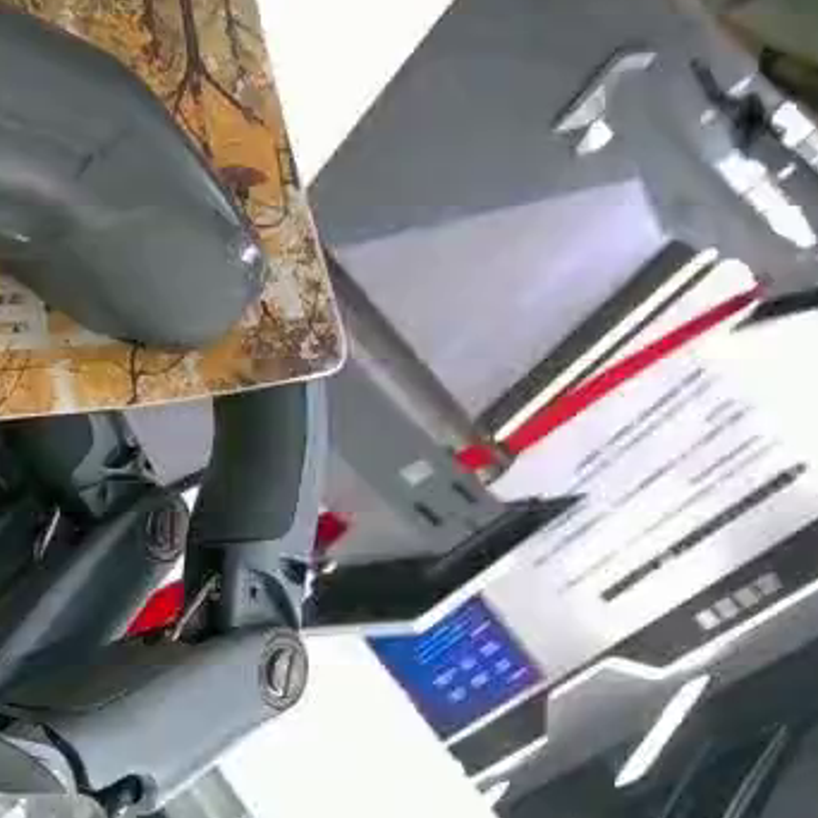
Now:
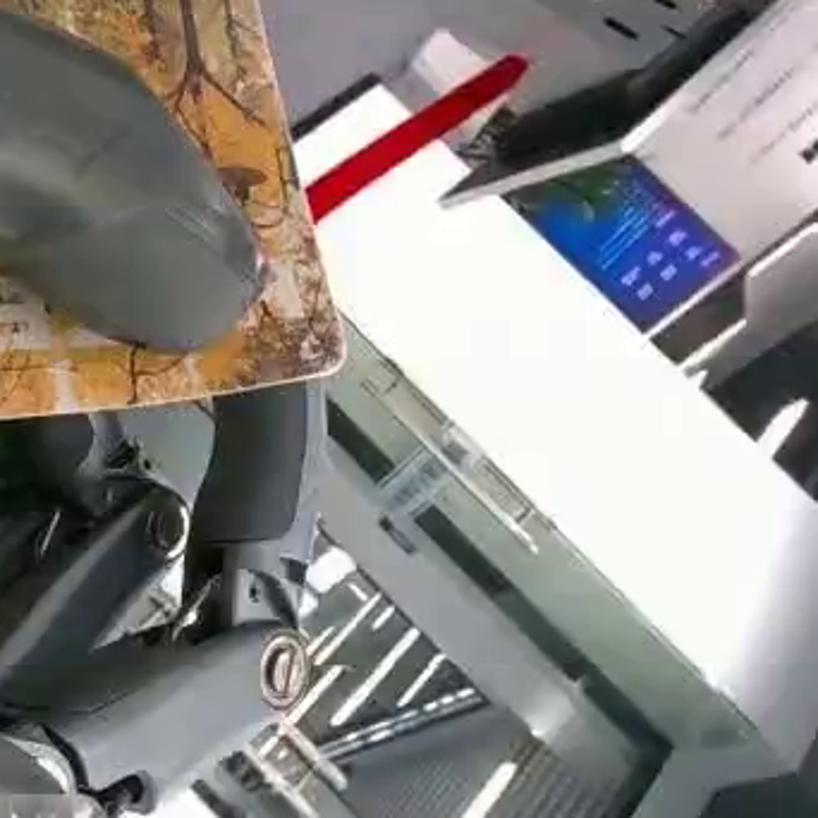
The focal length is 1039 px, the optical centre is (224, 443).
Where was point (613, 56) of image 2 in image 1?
[422, 538]
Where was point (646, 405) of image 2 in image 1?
out of view
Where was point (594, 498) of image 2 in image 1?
out of view
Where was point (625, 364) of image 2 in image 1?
[425, 774]
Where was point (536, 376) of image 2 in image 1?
[340, 774]
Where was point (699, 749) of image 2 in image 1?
out of view
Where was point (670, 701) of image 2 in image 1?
out of view
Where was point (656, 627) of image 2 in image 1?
out of view
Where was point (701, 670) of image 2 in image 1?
out of view
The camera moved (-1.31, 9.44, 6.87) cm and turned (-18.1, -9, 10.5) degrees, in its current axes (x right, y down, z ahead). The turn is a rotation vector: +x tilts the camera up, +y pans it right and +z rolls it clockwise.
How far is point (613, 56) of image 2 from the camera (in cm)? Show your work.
In image 1: (422, 538)
Lens distortion: small
Without the rotation = (422, 538) rotated by (18.1, 9, -10.5) degrees = (590, 146)
Shift in y = 146 − 56 = 90 px
Pixels from centre = 146 − 443 = -297 px
Depth = (focal length × move down − pixels from centre × move ahead) / shift = (1039 × 9.44 − (-297) × 6.87) / 90 = (9808.16 − (-2040.39)) / 90 = 11848.55 / 90 = 131.7 cm
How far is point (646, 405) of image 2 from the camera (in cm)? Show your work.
In image 1: out of view, so can't triangulate
Depth by eye ≈ 416.0 cm
